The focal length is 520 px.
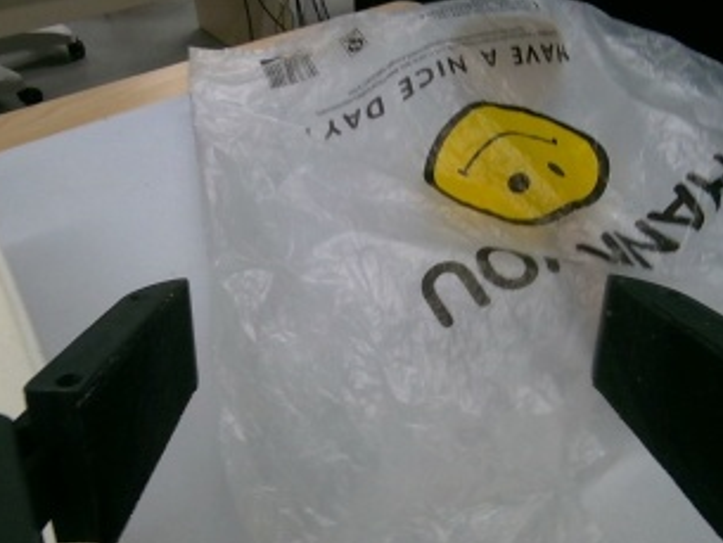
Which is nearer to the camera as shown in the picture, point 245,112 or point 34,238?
point 34,238

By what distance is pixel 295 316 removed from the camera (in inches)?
9.86

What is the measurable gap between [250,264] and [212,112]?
0.15m

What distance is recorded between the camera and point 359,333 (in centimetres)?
24.6

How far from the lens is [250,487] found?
7.59 inches

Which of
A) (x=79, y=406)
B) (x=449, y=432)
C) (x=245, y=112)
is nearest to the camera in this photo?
(x=79, y=406)

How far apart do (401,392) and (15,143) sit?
1.152 feet

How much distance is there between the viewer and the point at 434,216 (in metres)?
0.29

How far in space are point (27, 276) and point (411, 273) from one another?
0.660ft

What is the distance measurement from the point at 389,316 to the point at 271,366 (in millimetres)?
63

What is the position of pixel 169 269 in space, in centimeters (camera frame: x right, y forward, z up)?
(-10.2, 26.8, 0.1)

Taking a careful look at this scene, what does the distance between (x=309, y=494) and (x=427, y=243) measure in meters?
0.15

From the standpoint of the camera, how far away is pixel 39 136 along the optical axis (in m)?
0.38

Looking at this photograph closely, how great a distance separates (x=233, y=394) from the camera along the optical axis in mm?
219

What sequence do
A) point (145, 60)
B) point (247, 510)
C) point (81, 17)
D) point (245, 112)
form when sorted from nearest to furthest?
point (247, 510), point (245, 112), point (81, 17), point (145, 60)

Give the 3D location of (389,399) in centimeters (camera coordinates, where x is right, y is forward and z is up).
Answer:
(1.2, 22.2, -5.5)

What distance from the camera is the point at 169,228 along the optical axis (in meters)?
0.29

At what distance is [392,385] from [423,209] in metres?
0.11

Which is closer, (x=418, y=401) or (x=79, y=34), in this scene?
(x=418, y=401)

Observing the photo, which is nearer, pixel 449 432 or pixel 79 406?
pixel 79 406

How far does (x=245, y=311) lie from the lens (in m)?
0.25

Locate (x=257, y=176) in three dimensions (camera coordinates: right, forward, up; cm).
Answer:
(-6.6, 32.5, 6.0)

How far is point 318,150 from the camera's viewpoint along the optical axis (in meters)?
0.33
